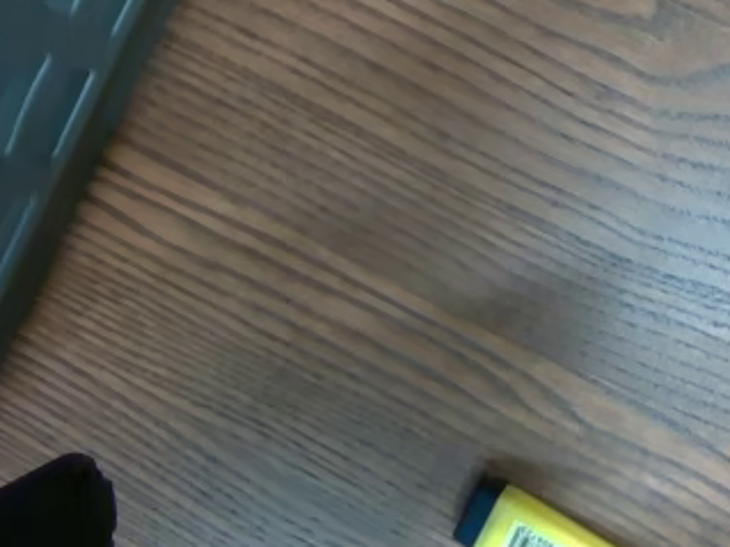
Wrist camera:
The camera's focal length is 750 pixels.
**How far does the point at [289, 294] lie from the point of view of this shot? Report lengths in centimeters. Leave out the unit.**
24.9

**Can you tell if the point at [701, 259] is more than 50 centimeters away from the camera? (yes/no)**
no

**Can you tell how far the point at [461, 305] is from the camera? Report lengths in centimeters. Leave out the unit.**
23.9

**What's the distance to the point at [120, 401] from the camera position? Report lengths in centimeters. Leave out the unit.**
26.2

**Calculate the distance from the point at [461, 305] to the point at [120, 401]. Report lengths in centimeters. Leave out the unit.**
11.5

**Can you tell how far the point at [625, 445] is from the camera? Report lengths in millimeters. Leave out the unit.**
231

